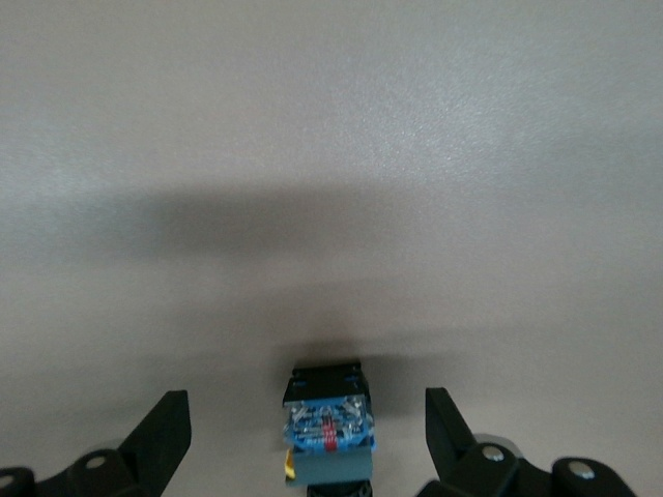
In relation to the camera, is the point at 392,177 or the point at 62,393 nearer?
the point at 392,177

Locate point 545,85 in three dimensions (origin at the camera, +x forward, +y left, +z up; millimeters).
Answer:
(156, -83, 65)

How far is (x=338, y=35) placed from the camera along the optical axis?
0.154 metres

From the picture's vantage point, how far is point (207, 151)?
16.4cm

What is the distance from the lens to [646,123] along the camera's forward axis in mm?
158

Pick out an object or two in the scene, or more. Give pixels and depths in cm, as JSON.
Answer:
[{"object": "button", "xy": [328, 430], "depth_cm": 15.7}]

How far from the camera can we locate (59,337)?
0.592ft

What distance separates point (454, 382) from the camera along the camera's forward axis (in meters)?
0.181

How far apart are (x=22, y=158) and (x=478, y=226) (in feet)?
0.631

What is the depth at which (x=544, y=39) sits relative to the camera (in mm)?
153

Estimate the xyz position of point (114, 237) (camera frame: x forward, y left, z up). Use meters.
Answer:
(0.171, 0.094, 0.005)

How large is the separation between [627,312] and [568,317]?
25 millimetres

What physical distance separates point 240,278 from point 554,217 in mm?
135

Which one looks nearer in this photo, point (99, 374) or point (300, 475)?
point (300, 475)

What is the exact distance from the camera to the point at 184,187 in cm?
16.7

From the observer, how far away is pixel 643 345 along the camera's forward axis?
0.175 m

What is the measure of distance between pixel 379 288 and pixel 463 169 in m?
0.060
